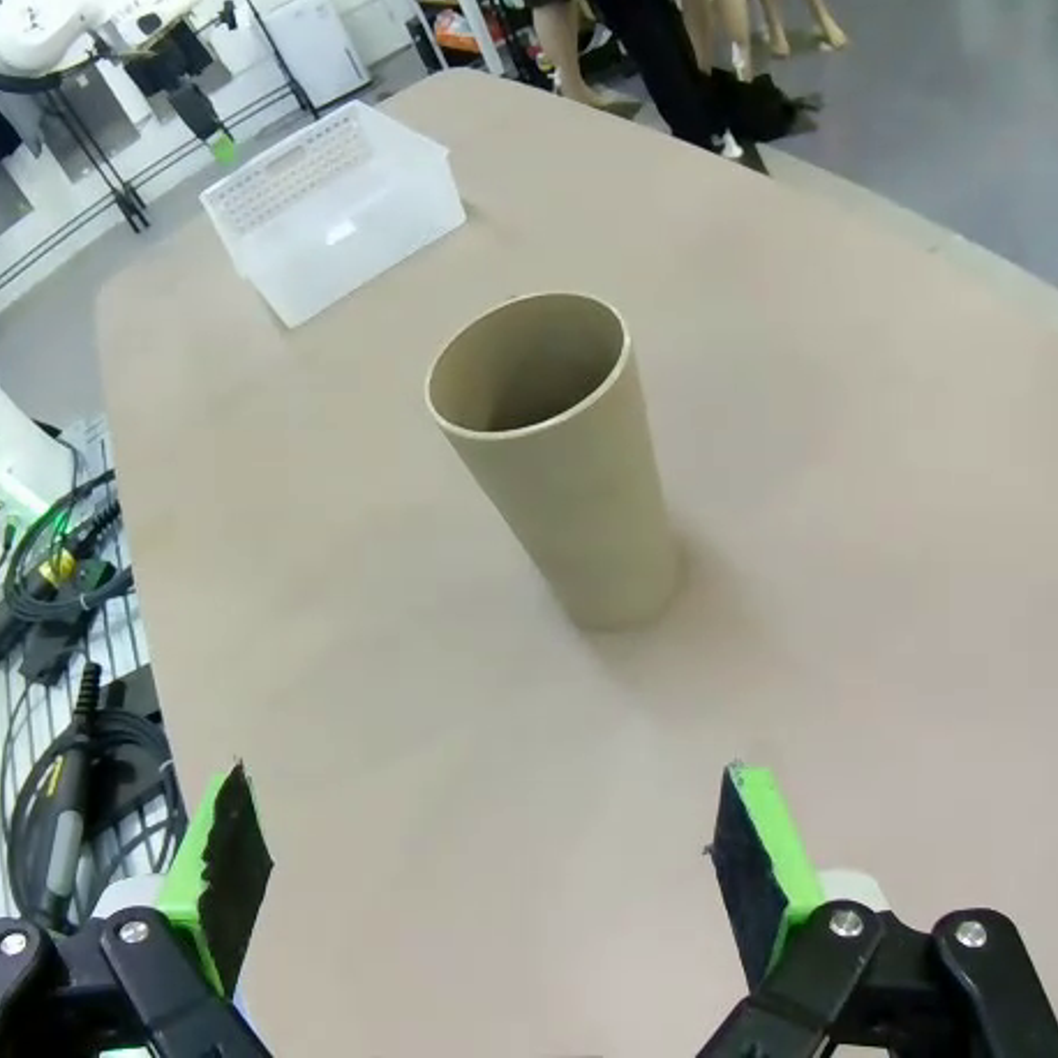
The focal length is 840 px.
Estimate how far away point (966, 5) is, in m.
2.346
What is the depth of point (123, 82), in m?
3.221
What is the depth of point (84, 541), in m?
0.866
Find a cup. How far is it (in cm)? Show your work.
Location: (555, 460)
Edges: (479, 485), (652, 445)
Size in the image = √((652 - 479)² + (485 - 445)²) = 178 px
True size ≈ 7.3 cm
Distance = focal length × true size / size in the image = 840 × 7.3 / 178 = 34.4 cm
